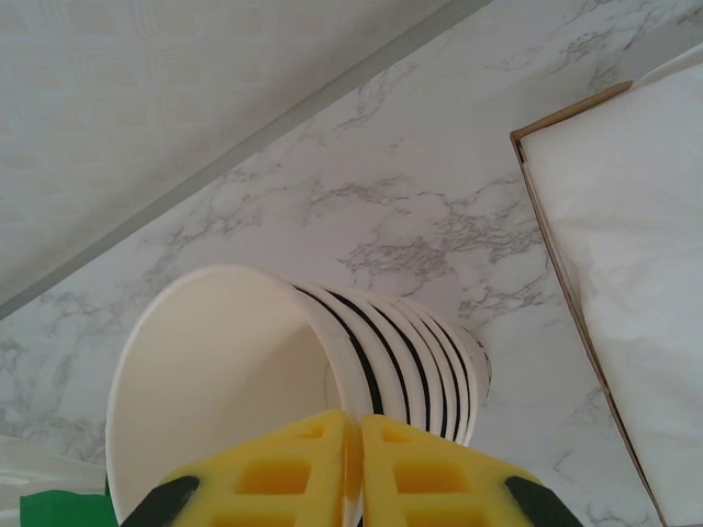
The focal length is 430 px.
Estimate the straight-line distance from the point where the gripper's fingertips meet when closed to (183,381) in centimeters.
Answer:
7.5

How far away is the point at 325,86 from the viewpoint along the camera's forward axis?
0.371 meters

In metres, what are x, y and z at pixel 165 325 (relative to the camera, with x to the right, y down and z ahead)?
(-0.057, 0.018, 0.132)

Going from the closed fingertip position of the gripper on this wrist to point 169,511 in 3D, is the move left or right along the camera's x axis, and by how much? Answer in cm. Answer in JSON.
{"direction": "left", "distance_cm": 2.4}

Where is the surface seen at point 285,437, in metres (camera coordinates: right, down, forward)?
(-0.012, 0.030, 0.077)

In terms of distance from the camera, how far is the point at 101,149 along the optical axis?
37.4 centimetres

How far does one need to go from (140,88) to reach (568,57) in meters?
0.304

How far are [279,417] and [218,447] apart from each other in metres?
0.026

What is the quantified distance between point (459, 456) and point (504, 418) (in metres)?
0.224

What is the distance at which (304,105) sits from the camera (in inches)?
14.93

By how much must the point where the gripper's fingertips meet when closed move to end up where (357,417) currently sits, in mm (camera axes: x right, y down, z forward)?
(1, -4, -2)

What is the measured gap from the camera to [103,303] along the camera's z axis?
0.478 meters

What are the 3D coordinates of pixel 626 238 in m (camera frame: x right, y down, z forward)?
(0.135, -0.014, 0.210)

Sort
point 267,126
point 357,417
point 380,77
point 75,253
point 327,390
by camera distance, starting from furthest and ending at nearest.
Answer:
point 75,253
point 267,126
point 380,77
point 327,390
point 357,417

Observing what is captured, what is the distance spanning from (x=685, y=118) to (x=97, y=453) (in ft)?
1.842

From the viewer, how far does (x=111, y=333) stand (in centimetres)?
46.4

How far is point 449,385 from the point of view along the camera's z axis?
16.1 centimetres

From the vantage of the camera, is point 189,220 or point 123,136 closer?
point 123,136

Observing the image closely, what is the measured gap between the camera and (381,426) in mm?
82

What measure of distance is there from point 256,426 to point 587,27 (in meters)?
0.305

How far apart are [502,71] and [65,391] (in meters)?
0.549

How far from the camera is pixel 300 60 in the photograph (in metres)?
0.350

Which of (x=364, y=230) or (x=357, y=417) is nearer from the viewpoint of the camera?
(x=357, y=417)

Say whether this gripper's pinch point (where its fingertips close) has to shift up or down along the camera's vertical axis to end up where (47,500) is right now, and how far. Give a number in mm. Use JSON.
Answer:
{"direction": "down", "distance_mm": 37}

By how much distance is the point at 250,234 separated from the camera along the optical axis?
1.272 feet

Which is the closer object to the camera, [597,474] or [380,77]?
[597,474]

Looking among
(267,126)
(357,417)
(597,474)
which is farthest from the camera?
(267,126)
